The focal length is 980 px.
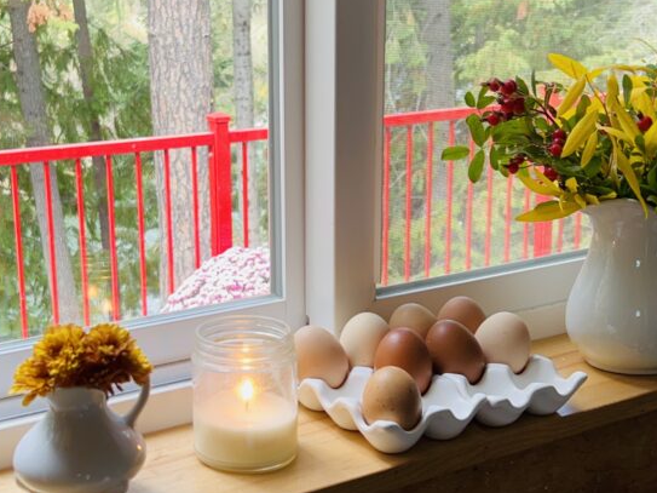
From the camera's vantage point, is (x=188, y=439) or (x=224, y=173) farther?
(x=224, y=173)

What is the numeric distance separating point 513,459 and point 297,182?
41 centimetres

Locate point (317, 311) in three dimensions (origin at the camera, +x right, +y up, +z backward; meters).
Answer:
(-0.01, -0.08, -1.25)

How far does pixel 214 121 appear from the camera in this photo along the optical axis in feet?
4.06

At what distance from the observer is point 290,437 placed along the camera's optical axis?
1013mm

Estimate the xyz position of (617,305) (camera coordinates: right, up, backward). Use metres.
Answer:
(0.35, -0.07, -1.22)

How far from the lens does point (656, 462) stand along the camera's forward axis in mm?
1291

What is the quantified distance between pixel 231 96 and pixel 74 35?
0.22m

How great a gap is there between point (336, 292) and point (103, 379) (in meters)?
0.42

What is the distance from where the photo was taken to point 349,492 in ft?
3.22

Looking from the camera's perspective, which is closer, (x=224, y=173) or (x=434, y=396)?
(x=434, y=396)

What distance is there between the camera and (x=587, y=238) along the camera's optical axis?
61.0 inches

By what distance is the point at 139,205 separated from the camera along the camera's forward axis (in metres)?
1.31

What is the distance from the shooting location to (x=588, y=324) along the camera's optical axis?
1.24 m

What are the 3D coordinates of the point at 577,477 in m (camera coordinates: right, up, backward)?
(0.30, -0.28, -1.21)

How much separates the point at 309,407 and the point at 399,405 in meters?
0.17

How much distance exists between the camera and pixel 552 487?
3.89ft

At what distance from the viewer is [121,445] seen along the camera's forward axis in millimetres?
883

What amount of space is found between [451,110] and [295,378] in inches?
18.0

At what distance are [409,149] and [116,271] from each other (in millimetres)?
422
